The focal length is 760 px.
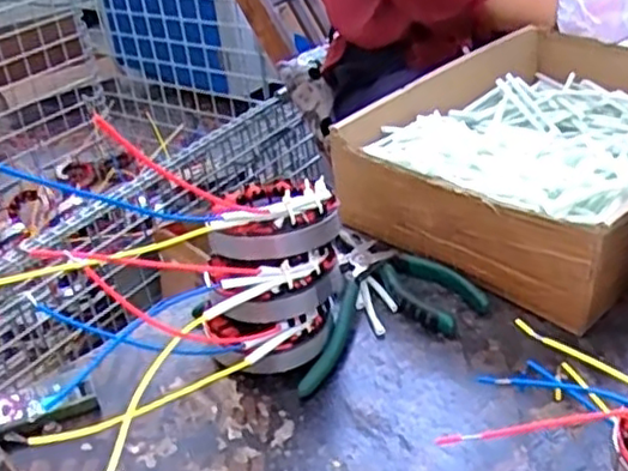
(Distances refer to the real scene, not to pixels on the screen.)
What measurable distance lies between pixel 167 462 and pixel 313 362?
0.110 metres

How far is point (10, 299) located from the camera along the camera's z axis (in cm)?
107.5

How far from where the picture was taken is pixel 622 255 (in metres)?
0.500

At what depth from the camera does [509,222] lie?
50.7 centimetres

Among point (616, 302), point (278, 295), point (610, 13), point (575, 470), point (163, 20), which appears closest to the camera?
point (575, 470)

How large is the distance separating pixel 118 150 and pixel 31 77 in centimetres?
24.4

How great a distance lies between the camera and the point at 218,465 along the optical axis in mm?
449

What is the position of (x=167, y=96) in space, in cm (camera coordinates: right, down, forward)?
(-34.1, -32.5, 179.7)

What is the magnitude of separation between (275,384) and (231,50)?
3.556 feet

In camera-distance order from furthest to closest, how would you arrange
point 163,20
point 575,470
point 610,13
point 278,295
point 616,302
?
point 163,20 > point 610,13 > point 616,302 > point 278,295 > point 575,470

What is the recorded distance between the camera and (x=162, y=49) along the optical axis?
1635mm

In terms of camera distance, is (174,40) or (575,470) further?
(174,40)

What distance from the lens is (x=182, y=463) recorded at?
453 millimetres

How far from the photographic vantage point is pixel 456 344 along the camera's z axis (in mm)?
519

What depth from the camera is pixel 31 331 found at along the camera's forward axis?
108.7 centimetres

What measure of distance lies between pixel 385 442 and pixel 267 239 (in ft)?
0.463

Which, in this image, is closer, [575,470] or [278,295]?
[575,470]

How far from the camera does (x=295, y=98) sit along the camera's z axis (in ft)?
3.901

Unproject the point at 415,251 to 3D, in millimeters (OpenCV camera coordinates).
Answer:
(79, 12, 588)

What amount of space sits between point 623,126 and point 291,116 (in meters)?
0.779

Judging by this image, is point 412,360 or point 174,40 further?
point 174,40

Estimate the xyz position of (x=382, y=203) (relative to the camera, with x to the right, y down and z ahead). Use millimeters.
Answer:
(54, -25, 596)

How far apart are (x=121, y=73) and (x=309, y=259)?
1492 mm
